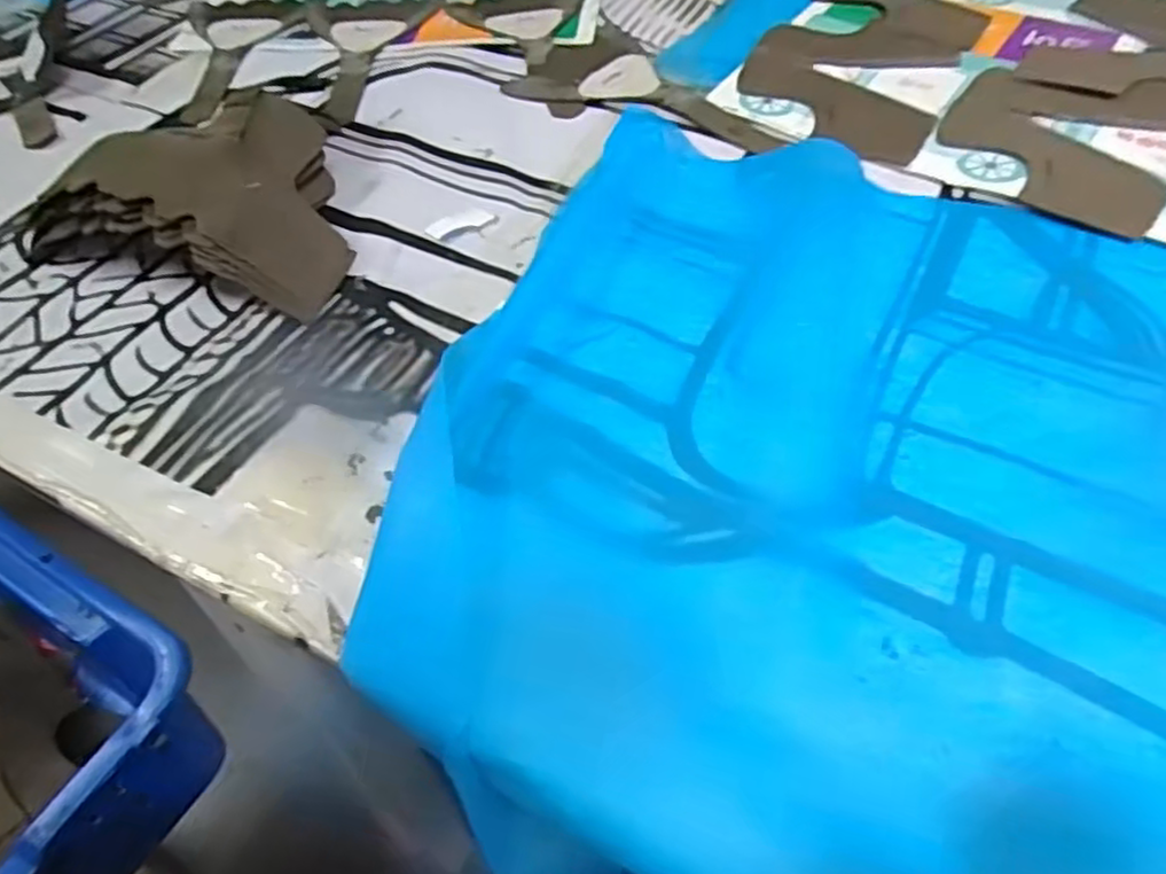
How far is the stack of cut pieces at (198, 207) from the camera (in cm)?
50.1
